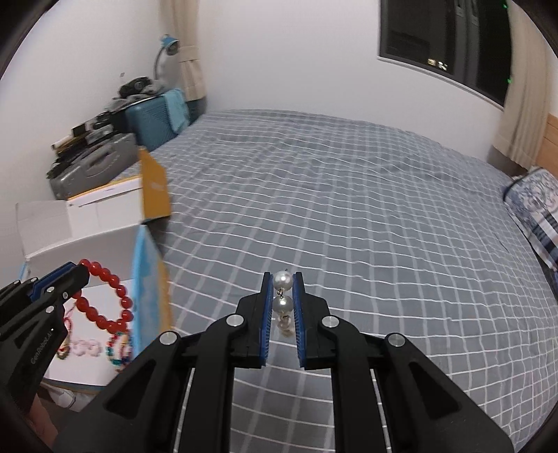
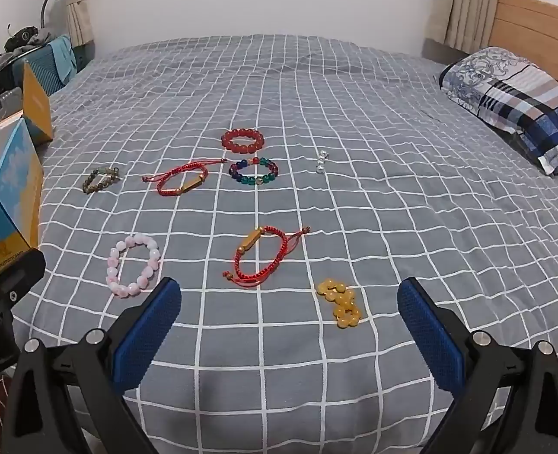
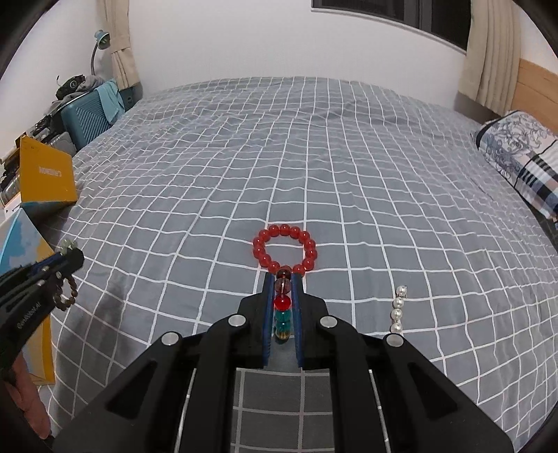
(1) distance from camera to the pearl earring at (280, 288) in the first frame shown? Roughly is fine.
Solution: 12 centimetres
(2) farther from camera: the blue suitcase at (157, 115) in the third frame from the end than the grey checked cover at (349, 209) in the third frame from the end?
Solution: yes
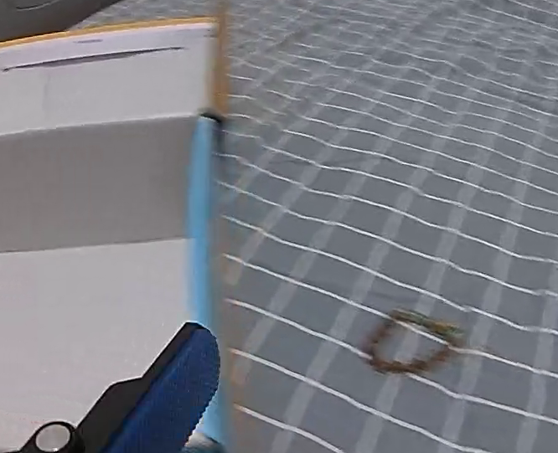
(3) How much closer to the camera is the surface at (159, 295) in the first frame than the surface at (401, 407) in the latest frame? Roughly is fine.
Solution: 6 centimetres
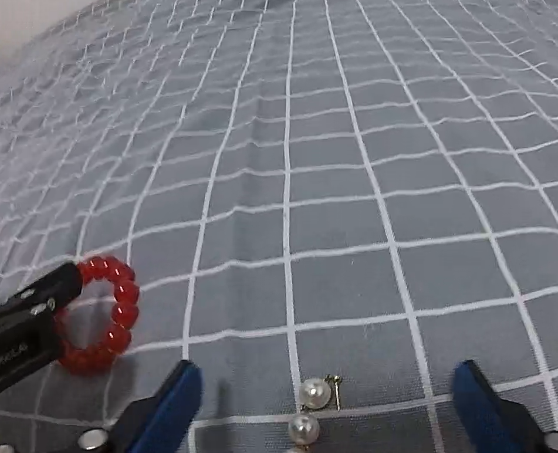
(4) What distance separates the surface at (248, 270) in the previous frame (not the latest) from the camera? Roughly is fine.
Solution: 41 centimetres
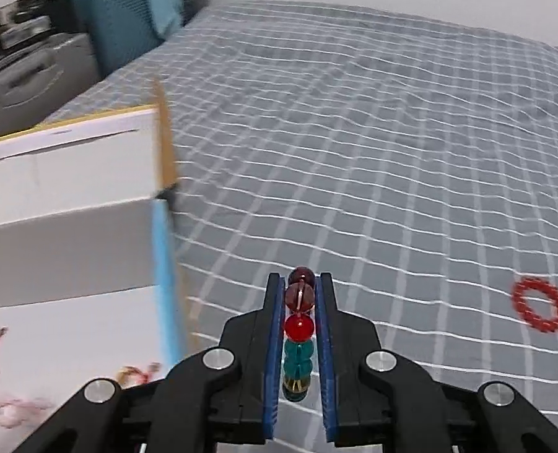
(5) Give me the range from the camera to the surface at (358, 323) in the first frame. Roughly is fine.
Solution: 29 centimetres
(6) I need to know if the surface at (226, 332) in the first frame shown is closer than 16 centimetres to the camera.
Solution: yes
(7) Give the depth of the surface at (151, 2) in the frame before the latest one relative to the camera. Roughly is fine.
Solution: 66 centimetres
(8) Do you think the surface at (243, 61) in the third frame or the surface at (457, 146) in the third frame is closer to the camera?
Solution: the surface at (457, 146) in the third frame
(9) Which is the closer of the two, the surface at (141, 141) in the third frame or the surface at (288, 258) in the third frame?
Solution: the surface at (288, 258) in the third frame
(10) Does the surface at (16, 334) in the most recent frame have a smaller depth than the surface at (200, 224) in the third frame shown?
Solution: no
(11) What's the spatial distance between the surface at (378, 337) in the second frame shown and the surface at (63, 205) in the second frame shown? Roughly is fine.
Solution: 42 centimetres
